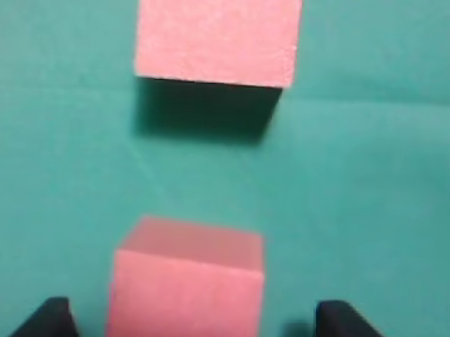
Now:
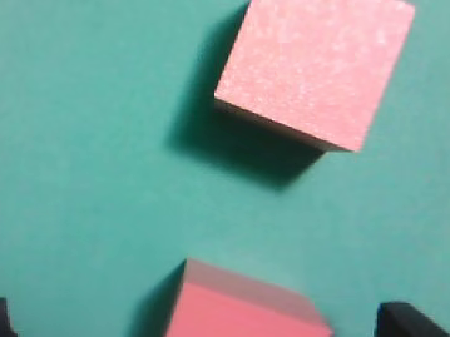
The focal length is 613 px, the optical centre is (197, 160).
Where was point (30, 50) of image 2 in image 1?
out of view
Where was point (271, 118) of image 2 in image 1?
moved
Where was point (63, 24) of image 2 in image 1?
out of view
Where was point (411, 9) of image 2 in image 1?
moved
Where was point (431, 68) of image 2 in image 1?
out of view
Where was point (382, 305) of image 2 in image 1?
on the gripper
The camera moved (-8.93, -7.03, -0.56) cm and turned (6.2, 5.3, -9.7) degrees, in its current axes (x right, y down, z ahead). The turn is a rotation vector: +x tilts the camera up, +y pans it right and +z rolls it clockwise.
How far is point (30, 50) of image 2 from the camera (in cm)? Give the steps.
Same point in image 1: out of view, so can't triangulate
Estimated depth: about 15.5 cm
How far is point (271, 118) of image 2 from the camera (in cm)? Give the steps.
Same point in image 1: it moved, so can't triangulate
Estimated depth: about 12.2 cm
